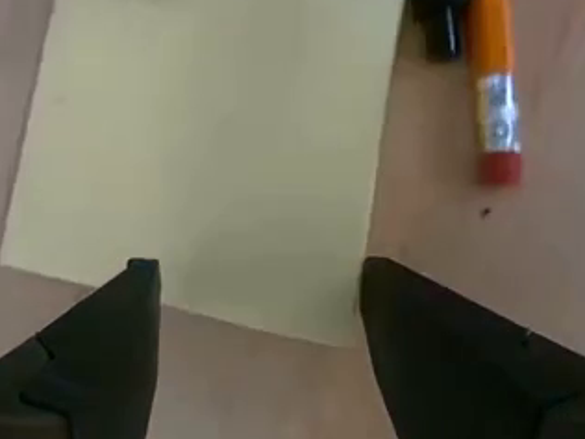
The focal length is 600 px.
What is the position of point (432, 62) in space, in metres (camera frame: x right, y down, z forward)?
(0.026, -0.030, 0.119)

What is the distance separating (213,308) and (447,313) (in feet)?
0.155

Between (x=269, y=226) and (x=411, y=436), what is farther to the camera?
(x=269, y=226)

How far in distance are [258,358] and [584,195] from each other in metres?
0.066

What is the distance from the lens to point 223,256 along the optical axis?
0.118 m

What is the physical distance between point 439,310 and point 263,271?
0.038 m

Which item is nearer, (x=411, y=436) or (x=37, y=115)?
(x=411, y=436)

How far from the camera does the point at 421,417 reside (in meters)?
0.092

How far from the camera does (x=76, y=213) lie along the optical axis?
4.78 inches

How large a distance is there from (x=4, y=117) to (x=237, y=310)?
67mm

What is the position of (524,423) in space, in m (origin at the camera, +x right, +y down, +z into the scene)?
(0.025, 0.022, 0.069)

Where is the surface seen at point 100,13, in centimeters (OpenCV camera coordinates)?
(-4.1, -4.4, 12.4)

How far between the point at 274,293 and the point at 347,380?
0.021 metres

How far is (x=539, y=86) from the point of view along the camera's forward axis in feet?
0.384

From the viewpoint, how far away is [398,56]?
0.392ft

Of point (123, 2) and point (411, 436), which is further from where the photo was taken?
point (123, 2)

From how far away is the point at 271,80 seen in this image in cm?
11.9

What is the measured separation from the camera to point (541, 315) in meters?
0.114

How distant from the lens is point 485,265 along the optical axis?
11.5 centimetres

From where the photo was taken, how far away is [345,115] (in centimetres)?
11.8

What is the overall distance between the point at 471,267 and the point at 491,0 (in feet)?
0.160
